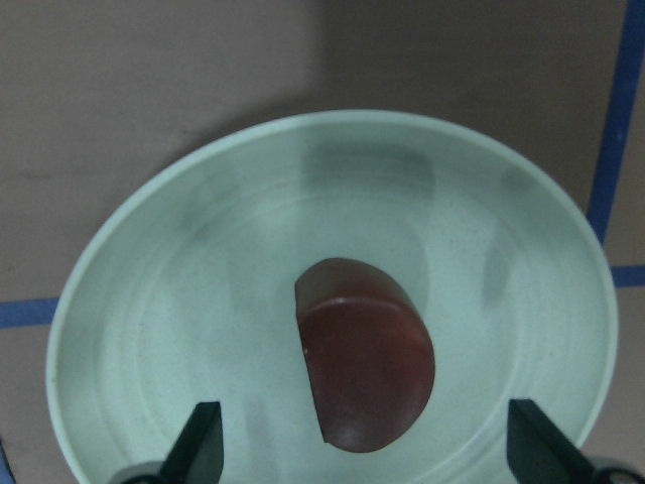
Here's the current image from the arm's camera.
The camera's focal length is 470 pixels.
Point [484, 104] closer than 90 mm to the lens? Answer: No.
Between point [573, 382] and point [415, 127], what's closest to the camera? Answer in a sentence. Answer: I'd say point [415, 127].
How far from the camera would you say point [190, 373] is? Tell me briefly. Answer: 177 mm.
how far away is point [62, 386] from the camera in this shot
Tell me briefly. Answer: Depth: 150 mm.
